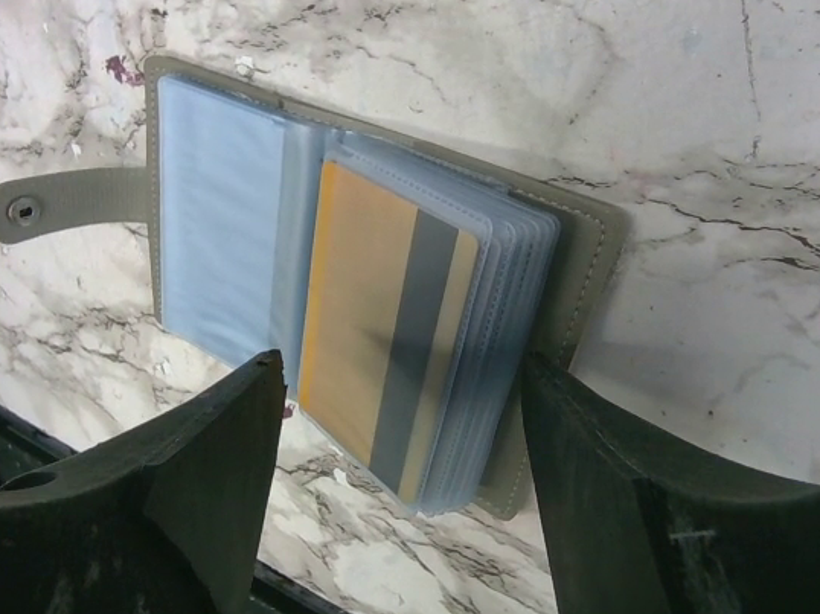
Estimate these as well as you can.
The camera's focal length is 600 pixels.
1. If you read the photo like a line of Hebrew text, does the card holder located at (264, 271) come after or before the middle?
after
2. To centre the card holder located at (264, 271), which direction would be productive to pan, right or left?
left
